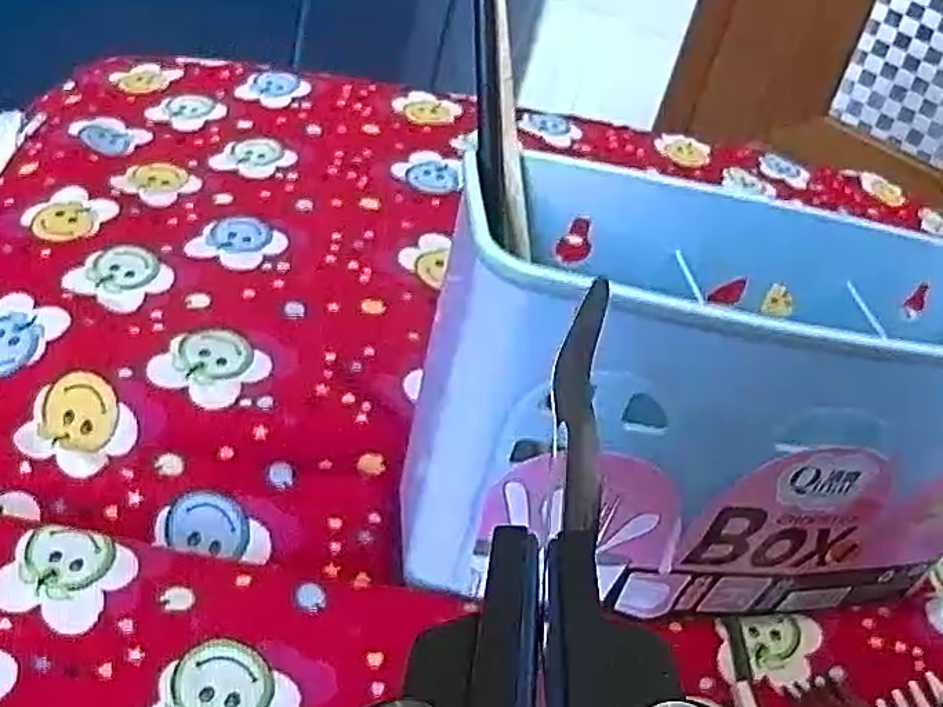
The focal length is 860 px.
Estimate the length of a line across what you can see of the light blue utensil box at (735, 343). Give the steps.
Actual span ≈ 12.4 cm
Endpoints: (684, 610), (763, 198)
Span in pixels = √((763 - 684)² + (610 - 198)²) = 420 px
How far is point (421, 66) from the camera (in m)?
1.294
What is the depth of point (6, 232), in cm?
28.8
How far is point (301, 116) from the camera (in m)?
0.426
